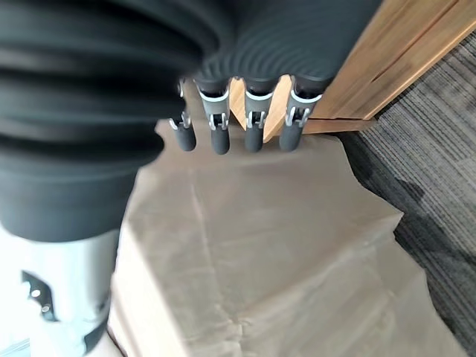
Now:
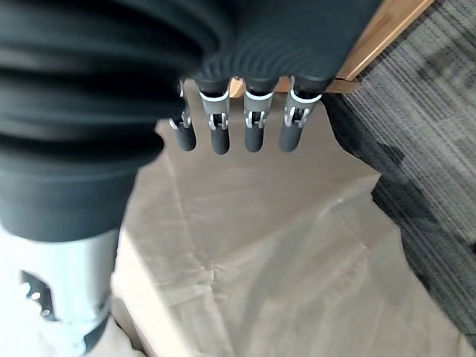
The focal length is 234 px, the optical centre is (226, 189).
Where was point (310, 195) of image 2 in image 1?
[334, 238]
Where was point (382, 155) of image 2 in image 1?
[401, 191]
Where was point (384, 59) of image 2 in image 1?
[401, 100]
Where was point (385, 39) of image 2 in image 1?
[404, 83]
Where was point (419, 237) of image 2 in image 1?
[442, 277]
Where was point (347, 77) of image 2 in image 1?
[365, 117]
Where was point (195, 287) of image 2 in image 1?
[223, 344]
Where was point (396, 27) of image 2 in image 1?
[415, 72]
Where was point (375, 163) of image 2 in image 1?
[394, 198]
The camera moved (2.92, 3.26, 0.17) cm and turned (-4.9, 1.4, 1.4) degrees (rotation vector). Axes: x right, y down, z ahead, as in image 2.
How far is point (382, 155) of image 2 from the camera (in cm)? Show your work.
Same point in image 1: (401, 191)
Lens distortion: small
With the camera's turn undone = (401, 191) rotated by (4.9, -1.4, -1.4) degrees = (393, 167)
Disparity in y = 167 - 155 = 12 px
Pixels from centre = 167 - 189 = -22 px
Depth = (focal length * move down - pixels from centre * move ahead) / disparity = (234 * 3.26 - (-22) * 0.17) / 12 = (762.84 - (-3.74)) / 12 = 766.58 / 12 = 63.9 cm
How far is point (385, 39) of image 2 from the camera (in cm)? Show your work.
Same point in image 1: (404, 83)
Lens distortion: small
With the camera's turn undone = (404, 83) rotated by (4.9, -1.4, -1.4) degrees = (400, 56)
Disparity in y = 56 - 39 = 17 px
Pixels from centre = 56 - 189 = -133 px
Depth = (focal length * move down - pixels from centre * move ahead) / disparity = (234 * 3.26 - (-133) * 0.17) / 17 = (762.84 - (-22.61)) / 17 = 785.45 / 17 = 46.2 cm
